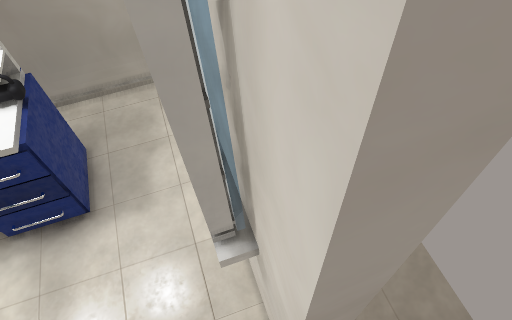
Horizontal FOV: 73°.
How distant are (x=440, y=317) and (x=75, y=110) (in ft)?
9.447

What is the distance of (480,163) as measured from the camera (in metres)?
0.327

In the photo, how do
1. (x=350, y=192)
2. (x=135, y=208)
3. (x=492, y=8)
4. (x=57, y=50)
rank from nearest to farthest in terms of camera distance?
(x=492, y=8), (x=350, y=192), (x=135, y=208), (x=57, y=50)

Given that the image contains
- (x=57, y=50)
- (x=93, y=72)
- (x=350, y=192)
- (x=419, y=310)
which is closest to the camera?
(x=350, y=192)

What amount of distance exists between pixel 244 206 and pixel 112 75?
6.955ft

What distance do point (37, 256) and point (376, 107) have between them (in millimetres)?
2410

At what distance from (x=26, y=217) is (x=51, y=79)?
1160mm

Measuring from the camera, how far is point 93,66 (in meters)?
2.699

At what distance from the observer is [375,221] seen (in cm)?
35.6

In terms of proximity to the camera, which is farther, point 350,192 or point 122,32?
point 122,32

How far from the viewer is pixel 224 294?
189.7 centimetres

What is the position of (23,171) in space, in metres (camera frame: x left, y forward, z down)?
(1.193, 1.775, 0.059)

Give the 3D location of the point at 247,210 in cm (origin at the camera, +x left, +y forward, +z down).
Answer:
(2.9, 116.4, 17.0)

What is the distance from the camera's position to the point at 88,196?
2.296 meters

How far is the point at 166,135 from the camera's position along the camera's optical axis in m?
2.593

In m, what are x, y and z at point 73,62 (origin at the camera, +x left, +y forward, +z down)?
(1.382, 2.621, -0.738)

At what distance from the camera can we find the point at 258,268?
1.470 m

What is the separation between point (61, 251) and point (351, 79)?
2325 mm

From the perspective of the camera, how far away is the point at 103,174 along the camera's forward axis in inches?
94.89

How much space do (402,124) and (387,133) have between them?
1.1cm

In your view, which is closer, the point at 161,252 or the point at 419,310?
the point at 419,310

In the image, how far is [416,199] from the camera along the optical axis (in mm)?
345

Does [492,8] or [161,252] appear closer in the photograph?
[492,8]
